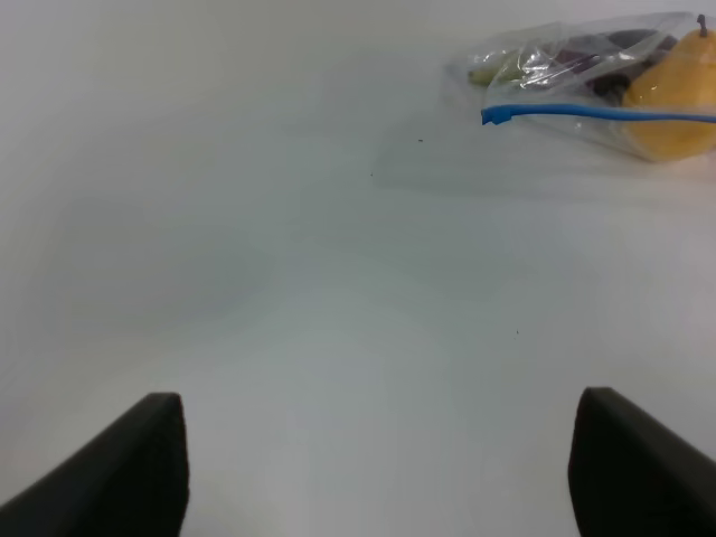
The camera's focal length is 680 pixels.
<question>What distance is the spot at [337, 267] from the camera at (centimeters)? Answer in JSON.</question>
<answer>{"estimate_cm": 43.1}</answer>
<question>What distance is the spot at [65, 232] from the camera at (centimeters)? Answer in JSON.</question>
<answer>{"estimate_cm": 43.5}</answer>
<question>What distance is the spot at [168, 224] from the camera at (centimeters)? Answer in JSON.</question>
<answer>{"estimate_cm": 44.4}</answer>
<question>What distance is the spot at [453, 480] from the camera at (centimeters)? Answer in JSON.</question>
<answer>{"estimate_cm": 35.3}</answer>
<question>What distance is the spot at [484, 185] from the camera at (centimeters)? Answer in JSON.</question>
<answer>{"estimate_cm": 48.6}</answer>
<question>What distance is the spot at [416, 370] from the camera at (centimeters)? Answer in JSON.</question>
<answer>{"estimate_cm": 39.1}</answer>
